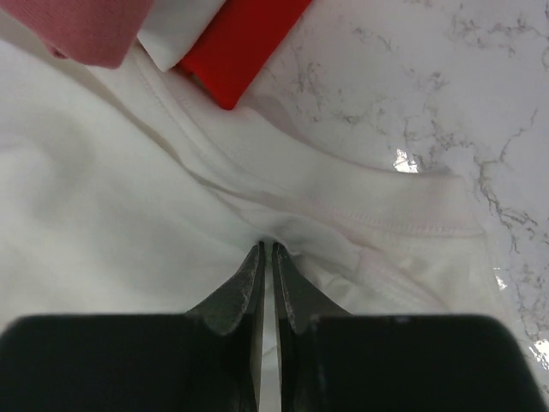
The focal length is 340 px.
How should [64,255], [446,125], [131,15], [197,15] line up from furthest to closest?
[64,255], [446,125], [197,15], [131,15]

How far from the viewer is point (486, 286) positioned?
0.448 ft

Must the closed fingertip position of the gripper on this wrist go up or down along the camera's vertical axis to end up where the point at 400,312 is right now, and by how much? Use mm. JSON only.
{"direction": "down", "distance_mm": 25}

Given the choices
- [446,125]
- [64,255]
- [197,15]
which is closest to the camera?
[197,15]

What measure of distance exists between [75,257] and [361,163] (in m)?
0.154

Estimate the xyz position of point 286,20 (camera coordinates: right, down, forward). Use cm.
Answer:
(0.5, -6.8, 12.1)

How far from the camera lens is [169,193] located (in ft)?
0.504

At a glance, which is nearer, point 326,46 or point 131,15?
point 131,15

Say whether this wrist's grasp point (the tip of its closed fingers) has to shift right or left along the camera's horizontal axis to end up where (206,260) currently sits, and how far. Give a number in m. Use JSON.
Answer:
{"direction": "left", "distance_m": 0.031}

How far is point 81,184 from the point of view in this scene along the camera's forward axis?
16.2cm

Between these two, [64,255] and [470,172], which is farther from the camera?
[64,255]

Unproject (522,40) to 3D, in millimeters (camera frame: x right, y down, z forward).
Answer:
(88, -58, 116)

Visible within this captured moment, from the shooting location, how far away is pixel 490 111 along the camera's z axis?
4.85 inches

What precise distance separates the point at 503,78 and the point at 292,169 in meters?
0.084

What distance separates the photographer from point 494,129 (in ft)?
0.407

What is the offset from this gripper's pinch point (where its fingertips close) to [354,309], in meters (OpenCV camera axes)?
(0.038, 0.025, 0.000)

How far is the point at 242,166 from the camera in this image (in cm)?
14.1

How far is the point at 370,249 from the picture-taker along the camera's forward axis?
0.141m

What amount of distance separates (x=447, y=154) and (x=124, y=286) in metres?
0.167

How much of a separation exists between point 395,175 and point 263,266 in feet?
0.214

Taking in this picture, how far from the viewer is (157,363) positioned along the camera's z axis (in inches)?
1.23

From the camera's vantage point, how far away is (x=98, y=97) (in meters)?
0.139

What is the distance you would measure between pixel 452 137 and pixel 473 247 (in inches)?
1.78

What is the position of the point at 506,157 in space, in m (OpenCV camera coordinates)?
(0.088, -0.019, 0.125)

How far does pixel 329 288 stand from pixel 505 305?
0.072 meters

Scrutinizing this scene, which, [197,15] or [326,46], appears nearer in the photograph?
[197,15]

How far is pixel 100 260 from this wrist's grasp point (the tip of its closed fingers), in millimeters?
92
